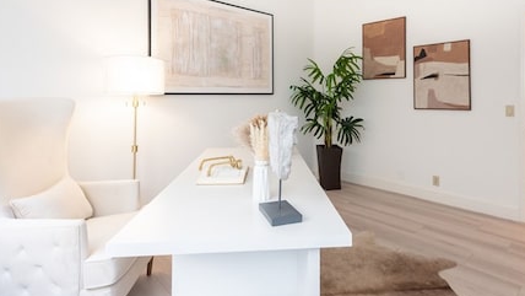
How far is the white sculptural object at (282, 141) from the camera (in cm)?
110.0
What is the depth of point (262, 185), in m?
1.210
